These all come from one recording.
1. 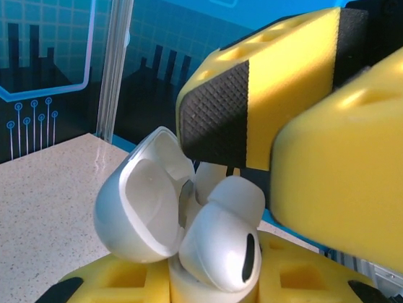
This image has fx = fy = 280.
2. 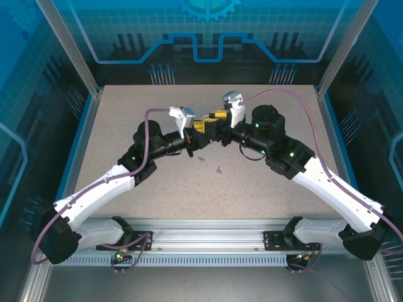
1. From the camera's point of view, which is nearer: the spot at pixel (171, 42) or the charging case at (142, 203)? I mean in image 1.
charging case at (142, 203)
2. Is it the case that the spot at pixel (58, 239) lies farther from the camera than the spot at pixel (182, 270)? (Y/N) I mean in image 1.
Y.
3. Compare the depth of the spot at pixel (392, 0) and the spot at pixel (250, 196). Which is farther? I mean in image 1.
spot at pixel (392, 0)
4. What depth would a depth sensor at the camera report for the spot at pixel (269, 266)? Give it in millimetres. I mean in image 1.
67
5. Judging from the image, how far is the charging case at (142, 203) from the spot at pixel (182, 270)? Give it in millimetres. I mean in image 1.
17
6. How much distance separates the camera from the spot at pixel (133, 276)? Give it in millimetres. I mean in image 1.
67
